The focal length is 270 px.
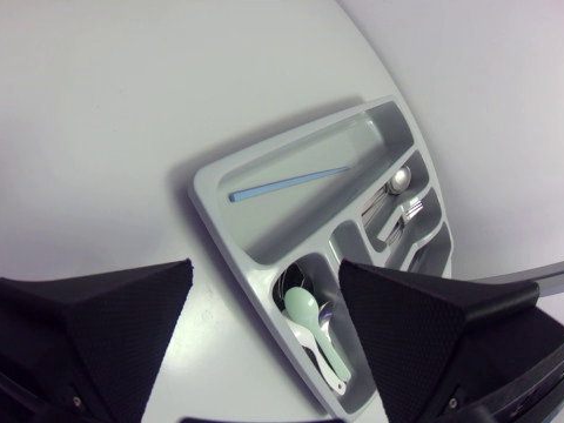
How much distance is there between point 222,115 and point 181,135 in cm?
4.8

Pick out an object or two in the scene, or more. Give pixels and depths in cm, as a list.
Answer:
- blue stick (289, 183): 25.9 cm
- tray (207, 201): 16.9 cm
- pale green spoon (301, 308): 20.2 cm

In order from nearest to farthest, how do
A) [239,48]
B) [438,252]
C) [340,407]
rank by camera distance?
[340,407]
[239,48]
[438,252]

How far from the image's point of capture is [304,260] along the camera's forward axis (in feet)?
0.728

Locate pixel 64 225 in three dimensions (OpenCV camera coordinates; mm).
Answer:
(-141, 11, 131)

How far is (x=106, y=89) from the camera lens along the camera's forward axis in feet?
0.534

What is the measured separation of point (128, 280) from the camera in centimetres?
6.1

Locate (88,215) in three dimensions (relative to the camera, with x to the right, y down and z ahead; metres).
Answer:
(-0.128, 0.004, 0.144)

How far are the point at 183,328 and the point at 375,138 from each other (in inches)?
14.97

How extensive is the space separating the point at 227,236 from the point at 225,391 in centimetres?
12.8

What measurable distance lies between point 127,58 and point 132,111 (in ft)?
0.190

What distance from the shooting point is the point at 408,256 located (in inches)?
13.61

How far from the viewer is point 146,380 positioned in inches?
2.54

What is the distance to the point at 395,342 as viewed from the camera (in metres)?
0.066

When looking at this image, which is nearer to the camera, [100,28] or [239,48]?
[100,28]

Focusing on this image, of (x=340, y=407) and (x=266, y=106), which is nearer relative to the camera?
(x=340, y=407)

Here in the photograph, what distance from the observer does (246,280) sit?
17.5 centimetres

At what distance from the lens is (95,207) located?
0.487 ft
